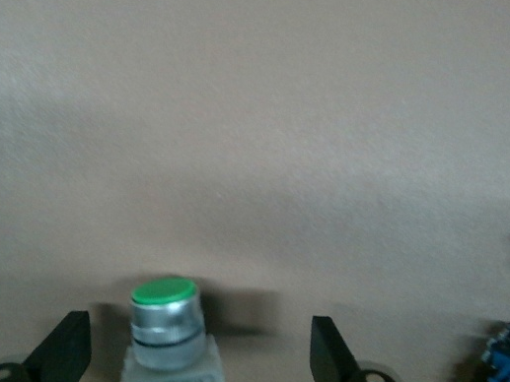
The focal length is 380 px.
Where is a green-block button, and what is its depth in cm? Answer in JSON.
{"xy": [166, 290], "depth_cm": 14.4}
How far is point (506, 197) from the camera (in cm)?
17.7
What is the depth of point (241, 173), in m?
0.158
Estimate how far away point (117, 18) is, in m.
0.146
